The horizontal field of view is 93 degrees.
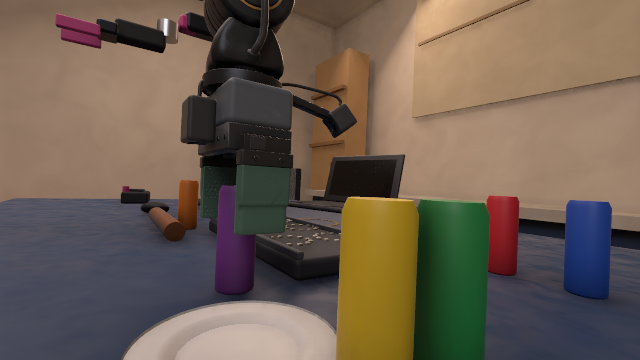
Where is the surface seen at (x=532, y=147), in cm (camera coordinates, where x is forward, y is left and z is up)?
(217.1, -152.3, 23.3)

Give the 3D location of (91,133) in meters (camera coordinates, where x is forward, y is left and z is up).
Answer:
(2.710, 2.045, 0.416)

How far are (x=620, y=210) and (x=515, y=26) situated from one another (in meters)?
1.46

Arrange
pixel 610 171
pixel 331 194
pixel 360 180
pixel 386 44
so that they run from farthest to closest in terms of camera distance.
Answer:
pixel 386 44
pixel 610 171
pixel 331 194
pixel 360 180

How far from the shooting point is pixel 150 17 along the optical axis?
116.28 inches

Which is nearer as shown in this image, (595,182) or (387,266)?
(387,266)

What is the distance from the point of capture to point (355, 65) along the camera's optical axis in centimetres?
336.4

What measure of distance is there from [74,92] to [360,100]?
2712 millimetres

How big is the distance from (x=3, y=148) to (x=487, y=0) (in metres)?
4.05

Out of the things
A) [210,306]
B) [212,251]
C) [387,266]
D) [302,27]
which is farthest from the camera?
[302,27]

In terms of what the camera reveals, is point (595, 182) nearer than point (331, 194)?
No

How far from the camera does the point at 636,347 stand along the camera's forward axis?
0.648ft

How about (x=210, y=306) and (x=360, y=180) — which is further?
(x=360, y=180)

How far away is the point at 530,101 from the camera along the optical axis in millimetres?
2194

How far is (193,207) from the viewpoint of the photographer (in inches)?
22.37

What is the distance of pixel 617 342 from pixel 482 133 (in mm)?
2579

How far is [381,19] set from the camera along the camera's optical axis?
3486 millimetres

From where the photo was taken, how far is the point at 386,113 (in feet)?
11.02

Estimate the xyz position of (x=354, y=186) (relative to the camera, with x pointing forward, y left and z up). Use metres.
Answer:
(1.327, -0.151, -0.028)

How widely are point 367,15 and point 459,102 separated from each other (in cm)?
182.1

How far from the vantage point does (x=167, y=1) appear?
303.5 centimetres

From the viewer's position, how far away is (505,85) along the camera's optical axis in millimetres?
2312

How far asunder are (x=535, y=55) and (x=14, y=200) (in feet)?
9.60
